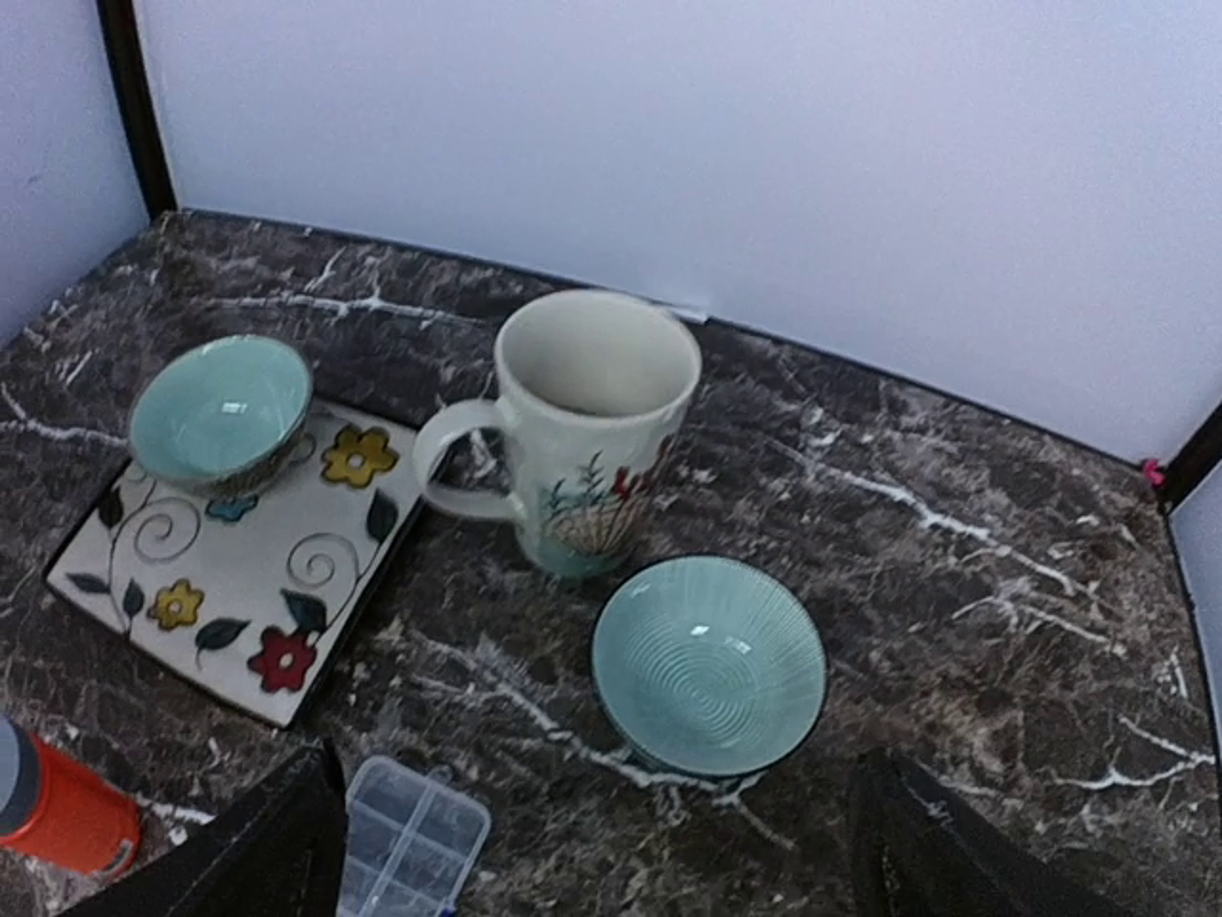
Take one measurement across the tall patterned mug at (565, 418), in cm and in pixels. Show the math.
Actual size ≈ 12.8 cm
Edges: (507, 519), (635, 300)
Size in the image = sqrt((635 - 507)^2 + (519 - 300)^2) = 254 px
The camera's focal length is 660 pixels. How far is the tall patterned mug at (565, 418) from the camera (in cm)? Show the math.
Depth = focal length * actual size / size in the image = 660 * 12.8 / 254 = 33.3 cm
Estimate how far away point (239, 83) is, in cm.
52.0
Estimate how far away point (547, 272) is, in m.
0.594
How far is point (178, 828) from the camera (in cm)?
24.5
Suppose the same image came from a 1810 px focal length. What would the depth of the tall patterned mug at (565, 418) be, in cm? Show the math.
Depth = focal length * actual size / size in the image = 1810 * 12.8 / 254 = 91.2 cm
